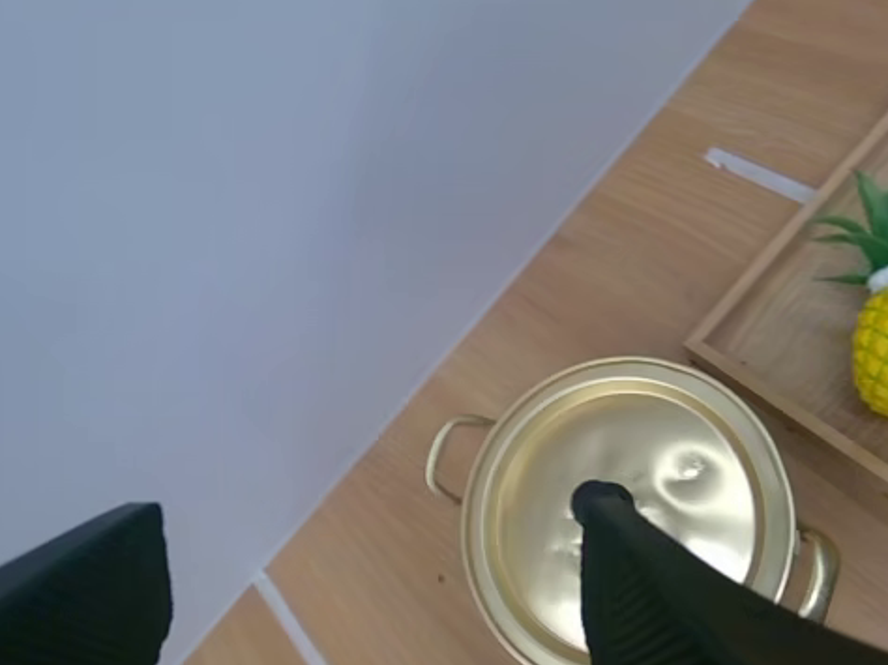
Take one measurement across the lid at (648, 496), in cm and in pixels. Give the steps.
True size ≈ 18.5 cm
Edge pixels: (472, 587), (767, 435)
Size in the image = √((767 − 472)² + (587 − 435)²) = 332 px
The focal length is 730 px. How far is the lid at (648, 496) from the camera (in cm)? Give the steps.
Depth = focal length × true size / size in the image = 730 × 18.5 / 332 = 40.7 cm
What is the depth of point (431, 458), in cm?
56.6
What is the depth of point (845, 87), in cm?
51.7
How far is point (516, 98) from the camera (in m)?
0.482
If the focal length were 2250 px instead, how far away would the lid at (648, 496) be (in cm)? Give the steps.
Depth = focal length × true size / size in the image = 2250 × 18.5 / 332 = 125.4 cm
